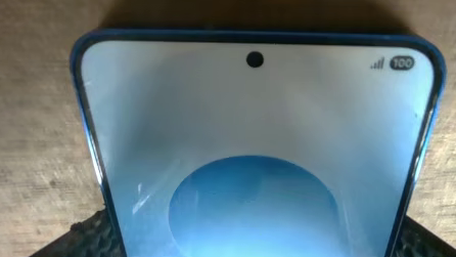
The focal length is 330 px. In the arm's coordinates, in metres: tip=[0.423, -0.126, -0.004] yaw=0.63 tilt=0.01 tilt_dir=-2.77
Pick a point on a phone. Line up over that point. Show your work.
Phone: pixel (258, 129)
Spot straight below the gripper: (259, 230)
Error right in the image ≈ 0.000 m
Error up in the image ≈ 0.038 m
Image right, in the arm's axes = (cos(yaw), sin(yaw)) = (cos(0.63), sin(0.63)) = (0.808, 0.589)
Image up, in the arm's axes = (-sin(yaw), cos(yaw)) = (-0.589, 0.808)
Move = error right × image right + error up × image up = 0.000 × (0.808, 0.589) + 0.038 × (-0.589, 0.808) = (-0.022, 0.031) m
Goal = tip + move = (0.423, -0.126) + (-0.022, 0.031) = (0.401, -0.095) m
Distance to move = √((-0.022)² + 0.031²) = 0.038 m
Lined up before the move (within 0.02 m)? 0.038 ≥ 0.02, so no
